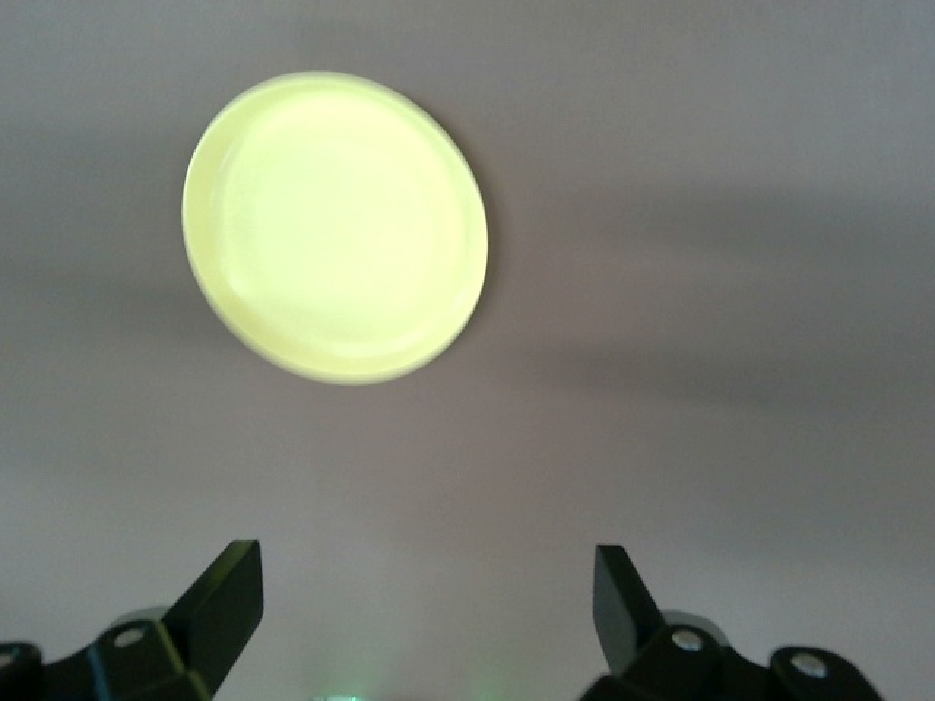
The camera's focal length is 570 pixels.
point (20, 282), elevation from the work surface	0 cm
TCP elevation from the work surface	22 cm
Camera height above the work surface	35 cm
